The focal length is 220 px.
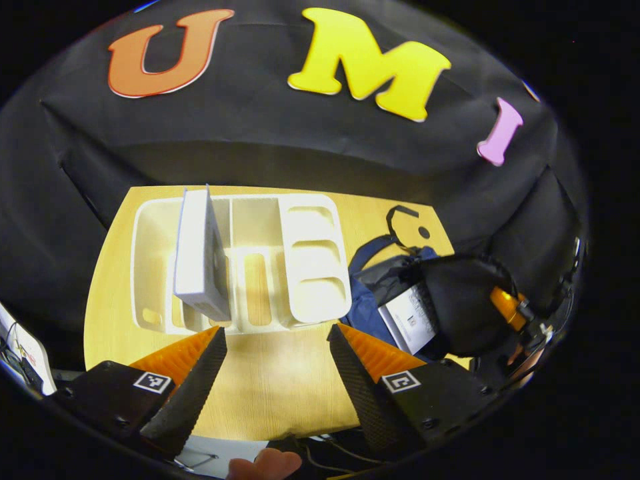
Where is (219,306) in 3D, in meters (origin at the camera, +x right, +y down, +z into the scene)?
(-0.133, 0.103, 0.248)

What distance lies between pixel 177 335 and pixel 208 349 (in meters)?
0.32

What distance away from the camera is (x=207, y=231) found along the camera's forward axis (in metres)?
0.23

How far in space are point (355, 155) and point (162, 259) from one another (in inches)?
21.42

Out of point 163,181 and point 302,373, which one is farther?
point 163,181

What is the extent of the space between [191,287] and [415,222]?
70.3 centimetres

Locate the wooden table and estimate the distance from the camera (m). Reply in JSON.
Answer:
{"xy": [266, 373], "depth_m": 0.313}

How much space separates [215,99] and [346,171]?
0.40m

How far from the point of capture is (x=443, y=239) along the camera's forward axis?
2.278 feet

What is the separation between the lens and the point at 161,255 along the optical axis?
13.53 inches

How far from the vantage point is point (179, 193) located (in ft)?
1.63

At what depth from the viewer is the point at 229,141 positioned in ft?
1.34

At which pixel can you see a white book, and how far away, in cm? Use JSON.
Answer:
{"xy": [409, 319], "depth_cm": 42.4}

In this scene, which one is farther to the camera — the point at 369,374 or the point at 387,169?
the point at 387,169

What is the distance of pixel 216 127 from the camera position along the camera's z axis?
0.36m

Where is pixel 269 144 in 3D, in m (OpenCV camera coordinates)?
(-0.109, -0.259, 0.444)

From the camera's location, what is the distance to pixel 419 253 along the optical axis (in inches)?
20.39

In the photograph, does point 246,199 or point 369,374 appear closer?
point 369,374

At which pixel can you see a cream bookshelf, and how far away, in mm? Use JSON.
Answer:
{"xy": [253, 260], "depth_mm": 436}

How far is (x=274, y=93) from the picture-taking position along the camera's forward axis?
325mm
